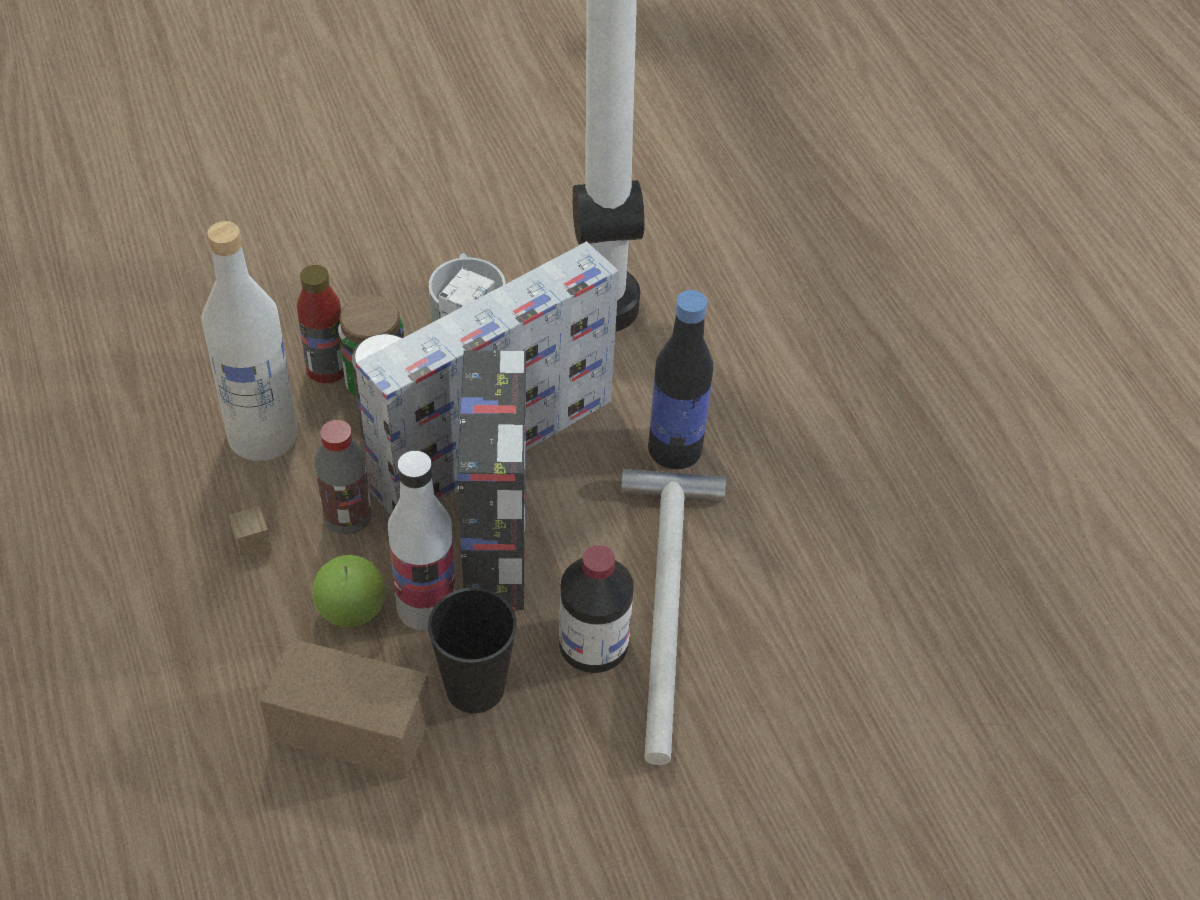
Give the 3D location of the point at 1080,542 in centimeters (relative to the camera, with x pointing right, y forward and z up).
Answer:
(51.0, 173.7, -9.8)

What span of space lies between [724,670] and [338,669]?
38.0 centimetres

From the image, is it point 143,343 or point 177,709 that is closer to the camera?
point 177,709

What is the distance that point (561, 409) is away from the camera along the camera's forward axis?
1779 millimetres

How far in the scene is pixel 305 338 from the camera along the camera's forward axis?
1.789m

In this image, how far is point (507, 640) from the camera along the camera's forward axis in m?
1.549

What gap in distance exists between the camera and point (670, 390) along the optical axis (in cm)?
168.4

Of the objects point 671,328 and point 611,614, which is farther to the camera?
point 671,328

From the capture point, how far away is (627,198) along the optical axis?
5.837 ft

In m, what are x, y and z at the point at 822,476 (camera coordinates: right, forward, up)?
(0.242, 1.780, -0.029)

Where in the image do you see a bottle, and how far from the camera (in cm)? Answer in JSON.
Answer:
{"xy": [342, 480], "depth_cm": 163.7}

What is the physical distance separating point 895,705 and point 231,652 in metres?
0.655

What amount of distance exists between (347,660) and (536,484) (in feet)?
1.075

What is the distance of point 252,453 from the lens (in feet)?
5.763

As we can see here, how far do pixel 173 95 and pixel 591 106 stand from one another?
28.03 inches

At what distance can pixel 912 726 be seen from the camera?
1.589 metres

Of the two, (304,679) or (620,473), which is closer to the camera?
(304,679)

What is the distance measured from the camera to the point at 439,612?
1.529 metres
